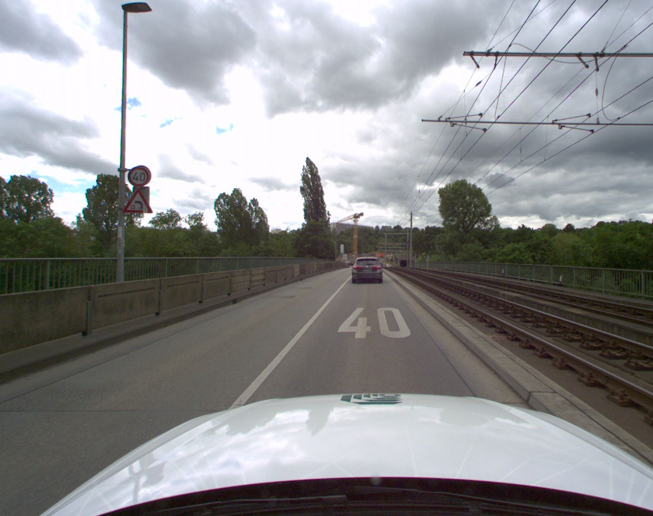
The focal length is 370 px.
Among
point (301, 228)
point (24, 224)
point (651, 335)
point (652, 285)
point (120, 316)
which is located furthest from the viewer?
point (24, 224)

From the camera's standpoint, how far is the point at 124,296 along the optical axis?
7.61 meters

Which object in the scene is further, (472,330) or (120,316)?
(120,316)

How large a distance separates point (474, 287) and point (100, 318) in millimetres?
14595

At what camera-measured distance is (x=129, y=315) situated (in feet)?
25.4

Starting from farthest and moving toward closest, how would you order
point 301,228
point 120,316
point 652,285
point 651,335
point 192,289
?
point 301,228
point 652,285
point 192,289
point 120,316
point 651,335

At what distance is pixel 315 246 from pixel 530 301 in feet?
227

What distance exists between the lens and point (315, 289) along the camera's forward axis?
56.0ft

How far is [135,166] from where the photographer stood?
11.3 metres

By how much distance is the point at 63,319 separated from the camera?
6.16 m

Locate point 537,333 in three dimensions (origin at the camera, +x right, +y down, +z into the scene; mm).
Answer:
(4345, 1529, 7090)

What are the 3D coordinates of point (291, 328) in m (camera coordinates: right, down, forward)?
(-0.68, 1.45, 7.73)

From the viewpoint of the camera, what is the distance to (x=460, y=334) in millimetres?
6390

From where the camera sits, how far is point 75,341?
618 centimetres

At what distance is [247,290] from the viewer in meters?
14.7

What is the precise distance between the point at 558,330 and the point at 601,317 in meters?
1.12

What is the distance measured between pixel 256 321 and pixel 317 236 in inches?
2718

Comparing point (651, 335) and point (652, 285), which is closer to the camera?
point (651, 335)

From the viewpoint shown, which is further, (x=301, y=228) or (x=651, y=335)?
(x=301, y=228)

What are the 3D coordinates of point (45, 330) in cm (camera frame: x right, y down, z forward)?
(-407, 105, 590)

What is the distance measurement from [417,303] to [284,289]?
23.9ft

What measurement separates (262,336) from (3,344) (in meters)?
3.48

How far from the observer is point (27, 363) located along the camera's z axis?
203 inches
